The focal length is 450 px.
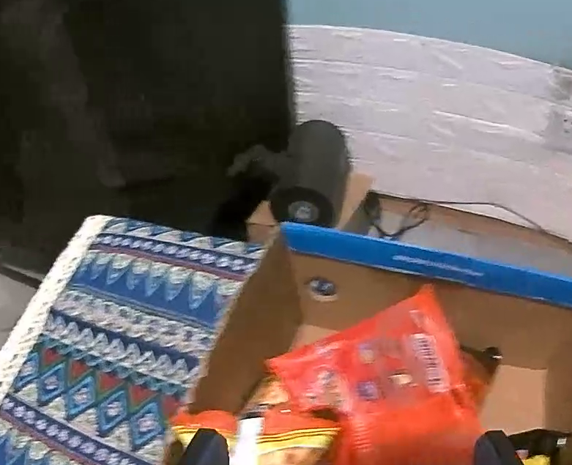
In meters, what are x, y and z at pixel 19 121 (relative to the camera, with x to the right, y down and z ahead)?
(-0.315, -0.144, 0.455)

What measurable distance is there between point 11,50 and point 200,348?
37.5 cm

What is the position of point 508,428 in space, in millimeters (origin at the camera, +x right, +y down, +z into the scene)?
(167, 144, 285)

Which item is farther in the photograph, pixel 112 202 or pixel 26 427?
pixel 112 202

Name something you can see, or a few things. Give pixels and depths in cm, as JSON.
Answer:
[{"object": "bright patterned cloth", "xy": [94, 381], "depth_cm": 36.2}, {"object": "big dark cloth", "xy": [94, 8], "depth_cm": 40.2}]

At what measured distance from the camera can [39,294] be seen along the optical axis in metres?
0.429

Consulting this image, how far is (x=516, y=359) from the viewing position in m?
0.315

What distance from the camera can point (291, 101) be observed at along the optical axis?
0.899 meters

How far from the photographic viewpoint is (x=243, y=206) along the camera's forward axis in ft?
2.756

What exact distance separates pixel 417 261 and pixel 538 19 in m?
0.606

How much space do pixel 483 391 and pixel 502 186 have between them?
702 millimetres

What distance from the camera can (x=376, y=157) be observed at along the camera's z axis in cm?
94.6

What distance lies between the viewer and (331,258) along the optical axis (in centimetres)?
31.9

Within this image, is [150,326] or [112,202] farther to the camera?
[112,202]

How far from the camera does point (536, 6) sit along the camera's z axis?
60.3 cm

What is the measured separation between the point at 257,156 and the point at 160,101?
0.278 meters

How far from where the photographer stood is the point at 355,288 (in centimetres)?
33.1

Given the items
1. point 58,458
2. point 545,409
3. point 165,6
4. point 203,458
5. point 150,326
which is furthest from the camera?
point 165,6
